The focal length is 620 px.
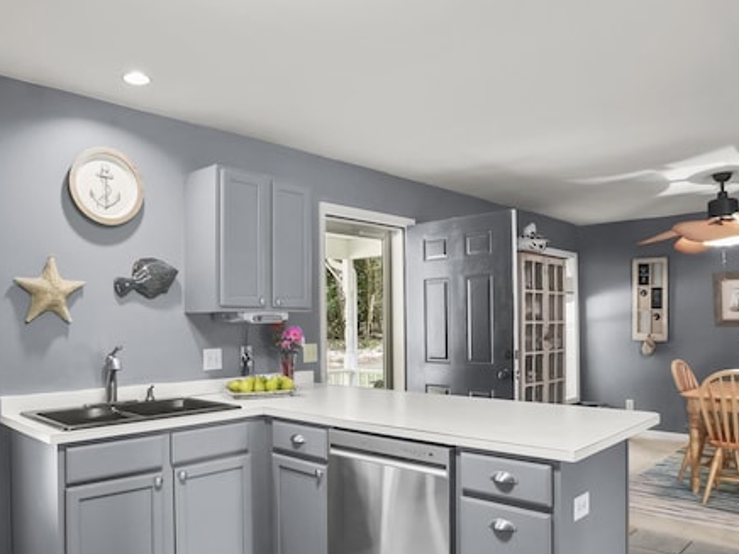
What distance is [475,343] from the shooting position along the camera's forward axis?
173 inches

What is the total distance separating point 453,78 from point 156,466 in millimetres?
2184

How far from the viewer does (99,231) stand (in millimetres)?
2999

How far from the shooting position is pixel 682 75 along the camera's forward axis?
9.92ft

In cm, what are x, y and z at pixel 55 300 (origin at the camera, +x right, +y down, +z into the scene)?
(-145, 11, 277)

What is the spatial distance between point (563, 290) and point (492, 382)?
2.47m

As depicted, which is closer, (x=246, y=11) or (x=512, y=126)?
(x=246, y=11)

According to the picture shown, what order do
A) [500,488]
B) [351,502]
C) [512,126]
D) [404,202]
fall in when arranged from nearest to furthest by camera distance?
[500,488] → [351,502] → [512,126] → [404,202]

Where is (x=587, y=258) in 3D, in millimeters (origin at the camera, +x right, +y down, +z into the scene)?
(2556, -210, 7660)

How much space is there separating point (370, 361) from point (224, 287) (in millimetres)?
2165

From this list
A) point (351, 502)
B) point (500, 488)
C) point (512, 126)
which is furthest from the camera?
point (512, 126)

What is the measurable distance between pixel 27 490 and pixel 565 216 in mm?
6035

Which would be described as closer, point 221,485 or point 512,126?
point 221,485

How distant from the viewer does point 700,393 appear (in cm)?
448

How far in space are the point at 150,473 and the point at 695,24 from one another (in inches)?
108

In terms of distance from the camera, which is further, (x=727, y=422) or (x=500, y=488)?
(x=727, y=422)

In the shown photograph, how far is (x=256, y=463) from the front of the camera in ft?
9.35

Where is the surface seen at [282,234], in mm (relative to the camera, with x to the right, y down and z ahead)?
(-496, -236, 3499)

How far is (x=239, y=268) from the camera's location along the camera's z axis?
10.7 ft

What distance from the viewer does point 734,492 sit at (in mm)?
4749

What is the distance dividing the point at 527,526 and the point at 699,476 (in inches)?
141

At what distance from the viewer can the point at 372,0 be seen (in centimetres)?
224

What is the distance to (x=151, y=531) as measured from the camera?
8.04 feet
